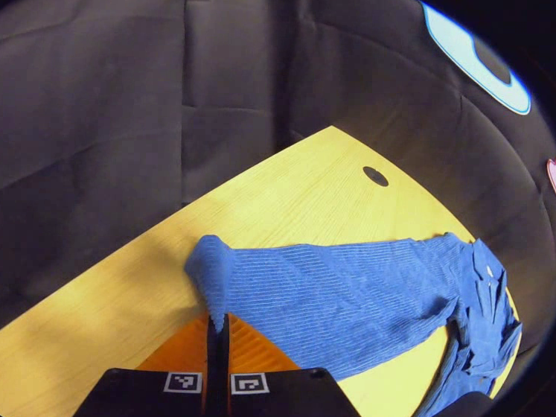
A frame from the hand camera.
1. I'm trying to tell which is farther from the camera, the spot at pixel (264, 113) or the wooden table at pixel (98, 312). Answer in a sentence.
Depth comparison of the spot at pixel (264, 113) and the wooden table at pixel (98, 312): the farther is the spot at pixel (264, 113).
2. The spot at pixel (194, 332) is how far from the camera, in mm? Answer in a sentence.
The range from the camera to the spot at pixel (194, 332) is 105 millimeters.
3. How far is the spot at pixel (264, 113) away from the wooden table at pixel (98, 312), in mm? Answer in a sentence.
The direct distance between the spot at pixel (264, 113) and the wooden table at pixel (98, 312) works out to 608 millimeters.
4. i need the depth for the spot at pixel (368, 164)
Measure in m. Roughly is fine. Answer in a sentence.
The camera sees the spot at pixel (368, 164) at a depth of 0.46 meters.
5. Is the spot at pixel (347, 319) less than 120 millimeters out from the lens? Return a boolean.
False
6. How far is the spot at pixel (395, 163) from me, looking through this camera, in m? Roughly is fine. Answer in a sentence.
From the viewpoint of this photo, the spot at pixel (395, 163) is 0.51 meters away.
